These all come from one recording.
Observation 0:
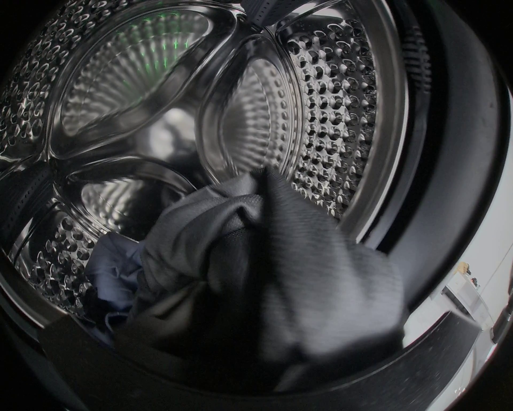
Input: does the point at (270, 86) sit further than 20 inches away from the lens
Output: No.
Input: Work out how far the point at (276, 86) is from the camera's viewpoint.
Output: 8.8 inches.
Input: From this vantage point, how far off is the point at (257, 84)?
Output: 8.2 inches.
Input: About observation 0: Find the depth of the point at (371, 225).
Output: 4.0 inches.
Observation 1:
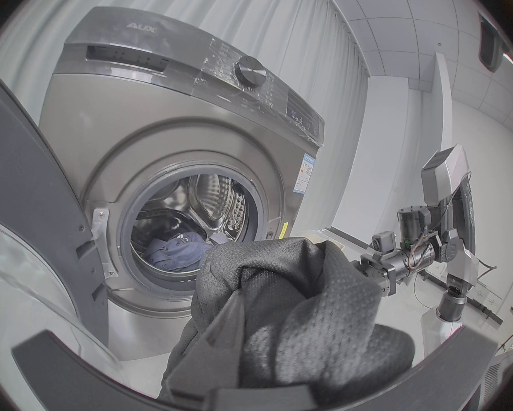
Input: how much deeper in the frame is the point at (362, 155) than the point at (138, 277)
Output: 71.1 inches.
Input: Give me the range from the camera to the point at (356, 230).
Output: 83.8 inches.
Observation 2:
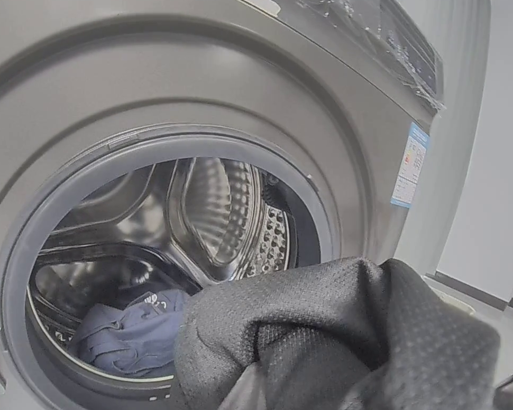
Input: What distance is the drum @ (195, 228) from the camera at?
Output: 20.9 inches.
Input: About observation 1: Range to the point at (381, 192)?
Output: 74.1 inches.
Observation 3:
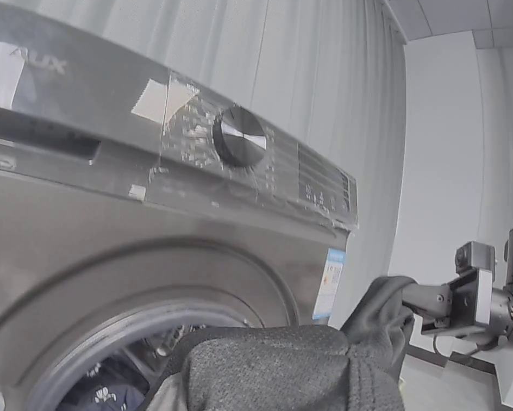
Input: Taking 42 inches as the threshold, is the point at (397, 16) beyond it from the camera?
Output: Yes.
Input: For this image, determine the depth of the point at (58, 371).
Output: 6.7 inches.
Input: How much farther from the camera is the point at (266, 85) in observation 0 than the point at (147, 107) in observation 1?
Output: 2.5 inches.
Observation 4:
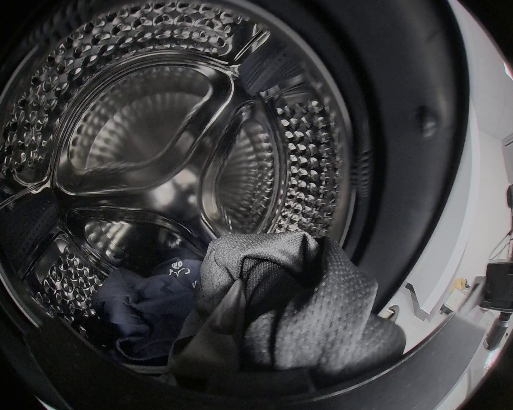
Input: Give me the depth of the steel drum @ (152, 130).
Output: 7.5 inches.
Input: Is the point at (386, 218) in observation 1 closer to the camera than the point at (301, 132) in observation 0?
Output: No.
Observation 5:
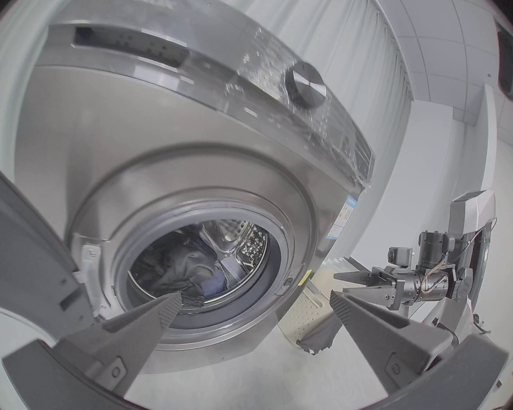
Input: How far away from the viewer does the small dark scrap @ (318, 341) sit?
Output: 19.4 inches.
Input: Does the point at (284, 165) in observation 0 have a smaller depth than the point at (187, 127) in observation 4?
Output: No.
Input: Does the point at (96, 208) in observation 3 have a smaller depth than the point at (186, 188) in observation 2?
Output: Yes.
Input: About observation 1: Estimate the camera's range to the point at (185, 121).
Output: 7.7 inches.
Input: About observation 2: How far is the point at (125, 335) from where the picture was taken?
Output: 14.2 inches.
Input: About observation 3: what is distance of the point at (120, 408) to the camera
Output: 15.6 inches.
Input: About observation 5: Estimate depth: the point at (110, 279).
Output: 5.9 inches.
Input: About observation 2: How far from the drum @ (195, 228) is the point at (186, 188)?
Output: 3.3 inches.
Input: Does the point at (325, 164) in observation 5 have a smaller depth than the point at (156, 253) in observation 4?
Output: Yes.
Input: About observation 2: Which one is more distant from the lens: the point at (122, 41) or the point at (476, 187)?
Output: The point at (476, 187).
